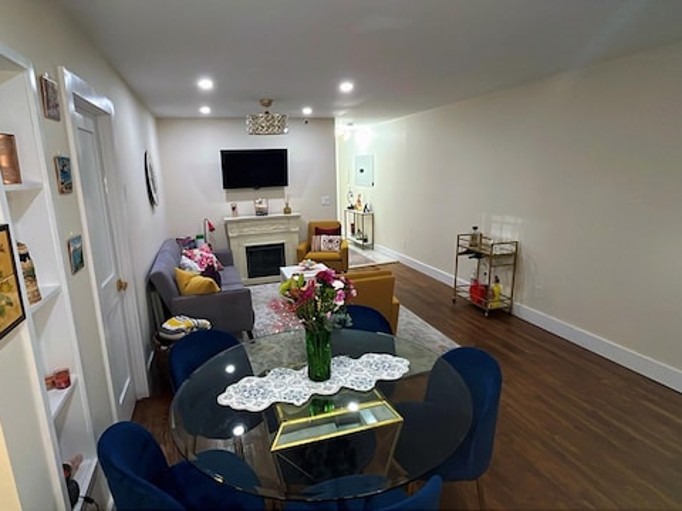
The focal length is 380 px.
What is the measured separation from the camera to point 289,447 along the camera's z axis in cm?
153

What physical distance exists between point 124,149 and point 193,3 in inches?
63.2

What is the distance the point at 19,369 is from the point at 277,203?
5.29 m

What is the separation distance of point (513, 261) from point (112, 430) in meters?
4.18

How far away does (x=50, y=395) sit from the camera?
1.47 metres

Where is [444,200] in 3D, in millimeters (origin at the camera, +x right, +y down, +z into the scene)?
(1481, -794, 5559)

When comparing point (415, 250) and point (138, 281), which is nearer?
point (138, 281)

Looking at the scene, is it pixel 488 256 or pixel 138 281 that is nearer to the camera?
pixel 138 281

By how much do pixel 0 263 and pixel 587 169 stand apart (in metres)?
4.10

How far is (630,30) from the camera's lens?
97.2 inches

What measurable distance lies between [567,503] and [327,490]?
1.45 meters

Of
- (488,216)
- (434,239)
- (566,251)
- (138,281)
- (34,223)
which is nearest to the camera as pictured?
(34,223)

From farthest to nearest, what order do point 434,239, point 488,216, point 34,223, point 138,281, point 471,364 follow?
point 434,239 > point 488,216 > point 138,281 > point 471,364 > point 34,223

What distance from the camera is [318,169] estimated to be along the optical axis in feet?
20.9

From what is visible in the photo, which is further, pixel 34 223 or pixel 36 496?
pixel 34 223

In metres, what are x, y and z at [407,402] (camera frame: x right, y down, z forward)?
(0.31, 0.71, 1.83)

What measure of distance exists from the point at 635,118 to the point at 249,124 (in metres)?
3.53

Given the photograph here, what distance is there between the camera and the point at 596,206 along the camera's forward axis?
3457 millimetres

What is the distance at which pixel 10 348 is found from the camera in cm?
110

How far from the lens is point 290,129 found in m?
6.11

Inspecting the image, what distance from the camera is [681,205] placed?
2.88 meters

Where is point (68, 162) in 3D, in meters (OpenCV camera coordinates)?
(-1.31, -0.45, 1.75)

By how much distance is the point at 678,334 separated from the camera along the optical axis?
2.96m
